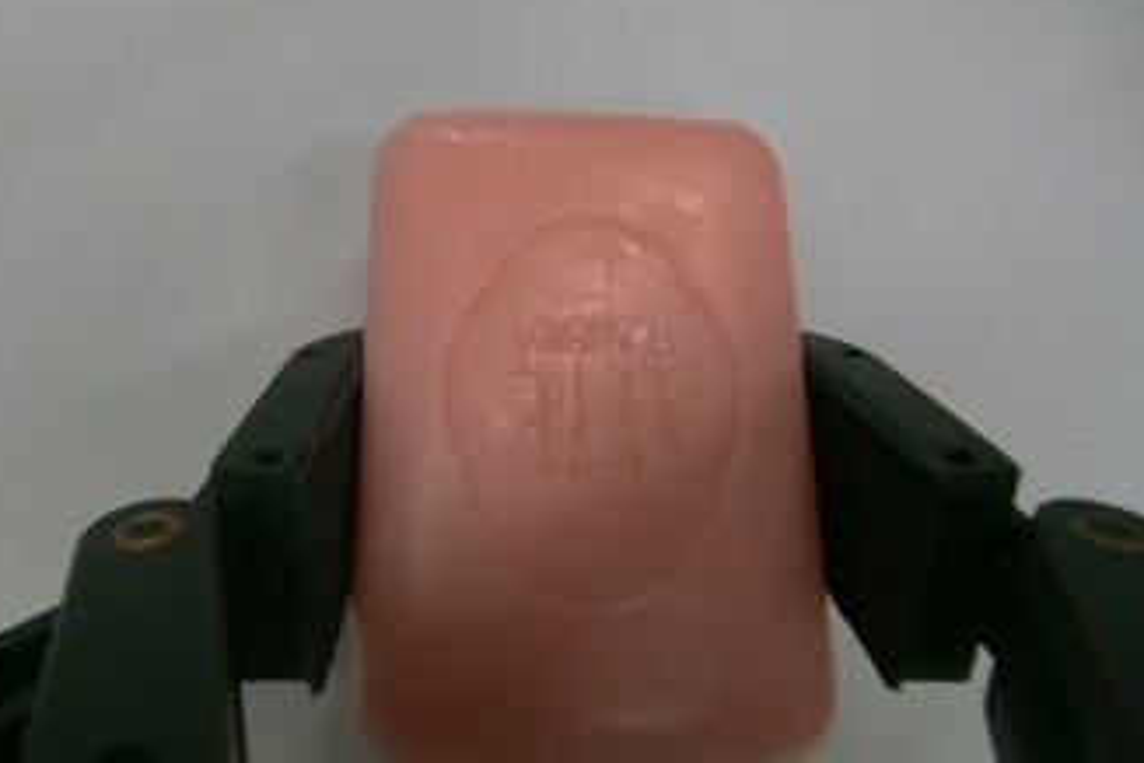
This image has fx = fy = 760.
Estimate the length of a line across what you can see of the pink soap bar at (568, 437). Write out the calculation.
Physical span ≈ 4.5 cm
Opposite edges: (365, 437), (806, 437)
Apparent span = 806 − 365 = 441 px
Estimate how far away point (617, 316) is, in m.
0.074
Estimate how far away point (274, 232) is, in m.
0.119
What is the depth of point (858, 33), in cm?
13.7
